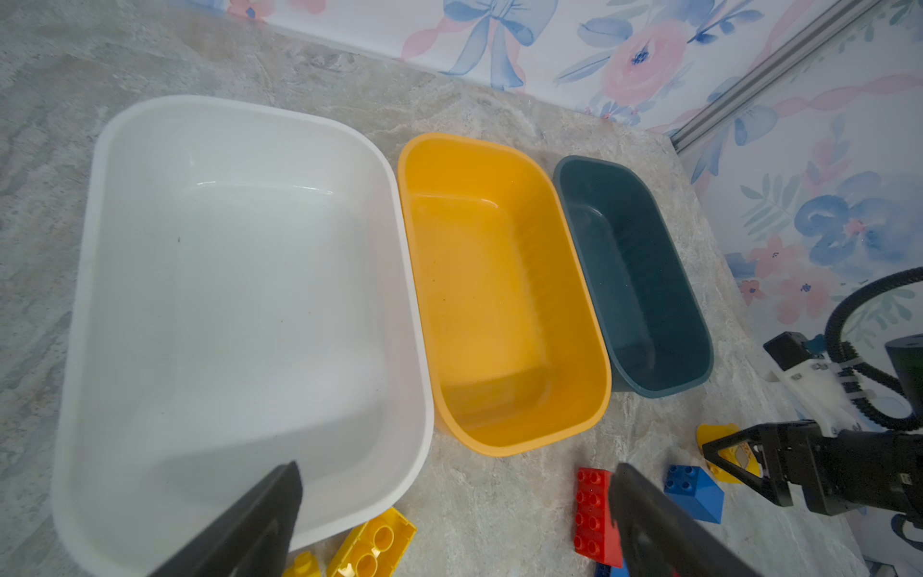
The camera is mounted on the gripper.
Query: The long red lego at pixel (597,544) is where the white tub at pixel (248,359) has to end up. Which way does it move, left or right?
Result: Right
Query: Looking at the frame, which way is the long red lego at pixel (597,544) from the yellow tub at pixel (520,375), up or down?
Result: Down
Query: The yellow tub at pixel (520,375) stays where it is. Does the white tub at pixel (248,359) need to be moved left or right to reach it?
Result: Right
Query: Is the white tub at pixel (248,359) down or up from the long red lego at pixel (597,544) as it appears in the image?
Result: Up
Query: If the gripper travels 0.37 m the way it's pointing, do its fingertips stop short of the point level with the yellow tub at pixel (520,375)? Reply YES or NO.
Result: NO
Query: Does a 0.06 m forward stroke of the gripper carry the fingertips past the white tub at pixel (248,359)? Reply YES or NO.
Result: NO
